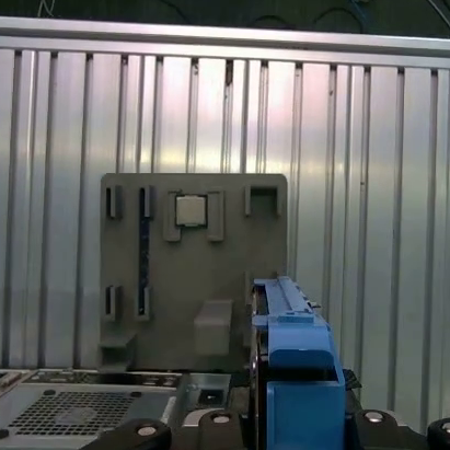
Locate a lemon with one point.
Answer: No lemon in this image
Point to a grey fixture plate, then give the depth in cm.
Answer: (194, 262), 48.5 centimeters
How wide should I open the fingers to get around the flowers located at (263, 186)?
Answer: Flowers not found
